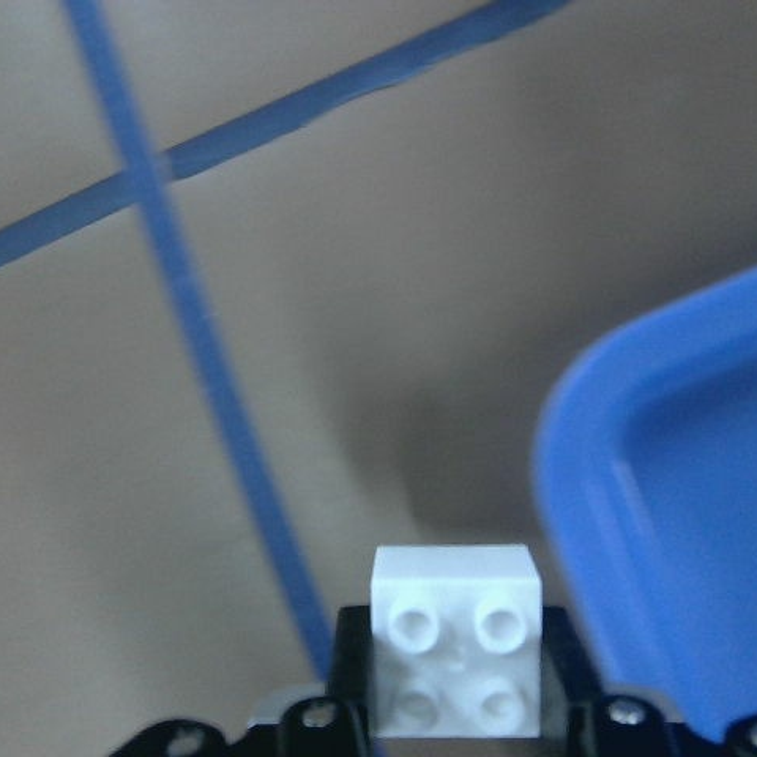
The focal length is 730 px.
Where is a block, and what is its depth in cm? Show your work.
Position in the image: (456, 611)
Edge pixels: (374, 641), (540, 641)
Size in the image = 540 − 374 = 166 px
Actual size ≈ 3.2 cm
Distance from the camera = focal length × actual size ÷ size in the image = 730 × 3.2 ÷ 166 = 14.1 cm
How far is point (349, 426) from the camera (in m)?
0.217
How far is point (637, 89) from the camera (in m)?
0.207
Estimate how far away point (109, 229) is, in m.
0.223
